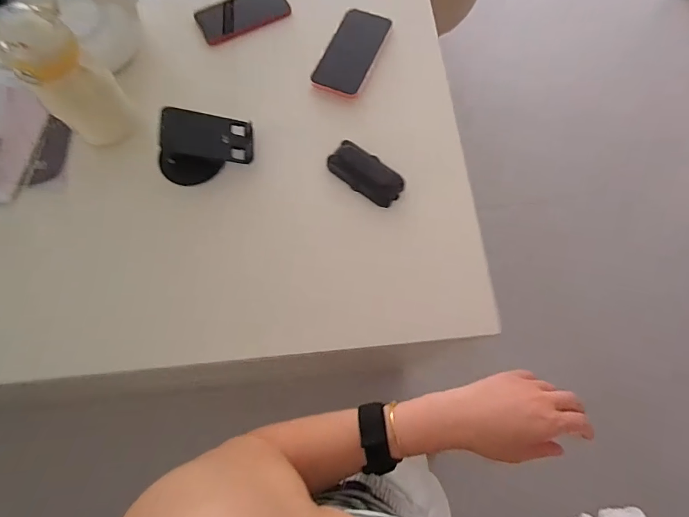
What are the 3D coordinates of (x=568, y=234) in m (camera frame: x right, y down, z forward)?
(1.269, -0.135, 2.260)

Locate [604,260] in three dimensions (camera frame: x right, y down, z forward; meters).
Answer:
(1.418, 0.013, 2.175)

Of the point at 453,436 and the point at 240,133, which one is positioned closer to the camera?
the point at 453,436

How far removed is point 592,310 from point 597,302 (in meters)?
0.05

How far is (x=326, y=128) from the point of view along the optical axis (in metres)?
0.62

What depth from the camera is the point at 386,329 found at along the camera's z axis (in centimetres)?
75.5

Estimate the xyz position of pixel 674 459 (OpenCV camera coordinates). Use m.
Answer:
(1.553, 0.947, 1.878)

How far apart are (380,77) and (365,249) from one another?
0.29 metres

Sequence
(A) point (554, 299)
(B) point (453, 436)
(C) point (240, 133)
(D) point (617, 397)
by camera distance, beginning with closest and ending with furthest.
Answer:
(B) point (453, 436), (C) point (240, 133), (D) point (617, 397), (A) point (554, 299)

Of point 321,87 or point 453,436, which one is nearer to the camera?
point 453,436

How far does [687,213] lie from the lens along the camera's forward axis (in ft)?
6.12

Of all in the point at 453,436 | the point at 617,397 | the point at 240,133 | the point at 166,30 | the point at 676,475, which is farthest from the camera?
the point at 617,397

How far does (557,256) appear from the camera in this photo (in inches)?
91.18

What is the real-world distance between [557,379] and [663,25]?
1.93 m

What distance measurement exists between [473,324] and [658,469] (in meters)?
1.93

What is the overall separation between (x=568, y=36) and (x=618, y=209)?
97.7 cm

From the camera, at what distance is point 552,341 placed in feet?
7.89

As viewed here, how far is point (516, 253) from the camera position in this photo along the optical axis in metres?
2.44

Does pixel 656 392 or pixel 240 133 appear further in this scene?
pixel 656 392

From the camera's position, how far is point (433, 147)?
698 mm

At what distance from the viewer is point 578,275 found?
2.28 m

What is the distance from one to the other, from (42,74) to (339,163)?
352mm

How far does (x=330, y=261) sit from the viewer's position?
703mm
